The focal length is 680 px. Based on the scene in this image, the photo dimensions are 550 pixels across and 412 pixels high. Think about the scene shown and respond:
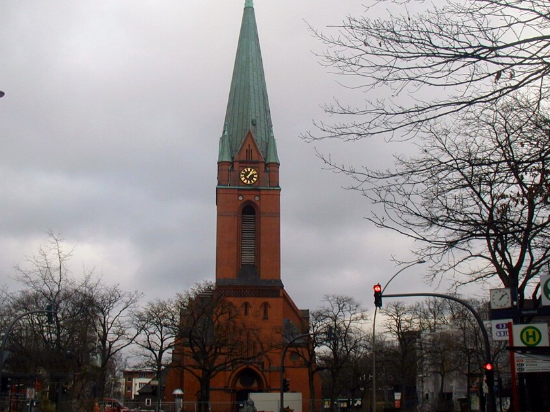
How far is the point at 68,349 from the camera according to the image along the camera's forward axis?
1619 inches

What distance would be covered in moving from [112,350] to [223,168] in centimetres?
2313

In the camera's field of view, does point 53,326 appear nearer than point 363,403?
Yes

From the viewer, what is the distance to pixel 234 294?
6087 cm

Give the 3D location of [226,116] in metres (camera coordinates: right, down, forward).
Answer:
(-4.90, -8.97, 68.15)

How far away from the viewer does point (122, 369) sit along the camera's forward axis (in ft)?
255

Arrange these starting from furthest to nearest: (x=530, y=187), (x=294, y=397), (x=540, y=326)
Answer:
(x=294, y=397)
(x=540, y=326)
(x=530, y=187)

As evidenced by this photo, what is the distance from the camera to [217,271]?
61.7 m

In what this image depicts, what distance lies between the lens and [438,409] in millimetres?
61618

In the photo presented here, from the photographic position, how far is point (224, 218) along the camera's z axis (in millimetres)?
62933

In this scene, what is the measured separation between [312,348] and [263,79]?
1118 inches

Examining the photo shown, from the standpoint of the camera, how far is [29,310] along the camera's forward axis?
4308cm

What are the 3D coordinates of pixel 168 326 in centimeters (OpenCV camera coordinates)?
(-719, 811, 4560)

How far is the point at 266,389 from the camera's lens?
193 ft

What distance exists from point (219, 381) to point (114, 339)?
17.7 meters

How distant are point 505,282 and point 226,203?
43.3 meters

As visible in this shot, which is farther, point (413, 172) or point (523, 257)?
point (523, 257)

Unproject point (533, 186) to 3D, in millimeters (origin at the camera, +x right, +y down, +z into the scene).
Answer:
(3333, -257, 8846)

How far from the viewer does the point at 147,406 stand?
65.4 meters

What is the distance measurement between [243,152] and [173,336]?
79.8ft

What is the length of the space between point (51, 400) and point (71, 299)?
905 cm

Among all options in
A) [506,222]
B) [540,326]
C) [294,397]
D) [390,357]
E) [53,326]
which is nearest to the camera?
[506,222]

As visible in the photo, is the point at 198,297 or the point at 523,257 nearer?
the point at 523,257
